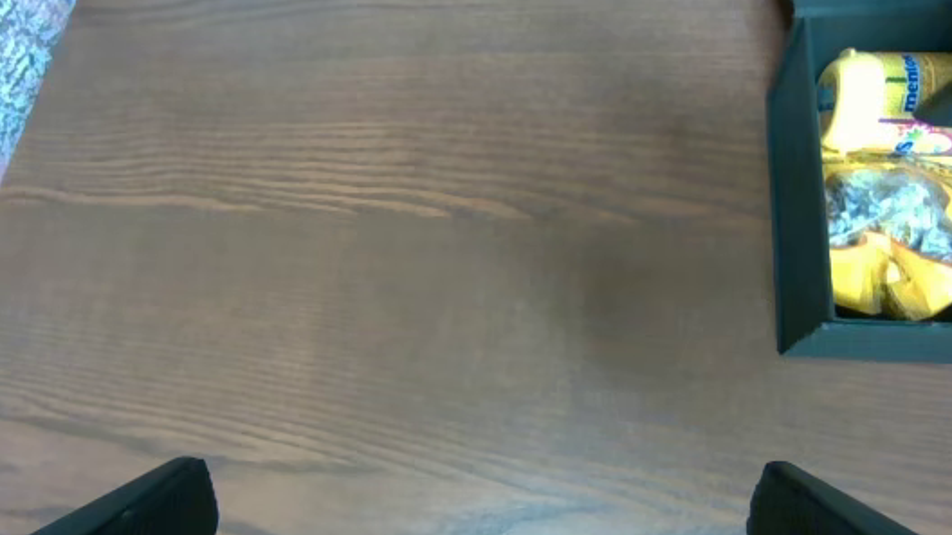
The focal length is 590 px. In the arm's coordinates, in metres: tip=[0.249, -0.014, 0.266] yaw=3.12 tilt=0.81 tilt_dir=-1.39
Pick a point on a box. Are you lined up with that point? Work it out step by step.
Box: pixel (938, 6)
Going straight down, the gripper lands at: (570, 489)
Offset right in the picture ≈ 0.213 m
Offset up in the picture ≈ 0.248 m
Picture right, in the arm's axes = (cos(yaw), sin(yaw)) = (cos(3.12), sin(3.12)) = (-1.000, 0.022)
Picture up, in the arm's axes = (-sin(yaw), cos(yaw)) = (-0.022, -1.000)
Move = offset right * picture right + offset up * picture up = 0.213 * (-1.000, 0.022) + 0.248 * (-0.022, -1.000) = (-0.218, -0.243) m
Goal = tip + move = (0.249, -0.014) + (-0.218, -0.243) = (0.031, -0.257) m
Length of the move = sqrt((-0.218)^2 + (-0.243)^2) = 0.326 m
Lined up (within 0.02 m)? 0.326 >= 0.02, so no
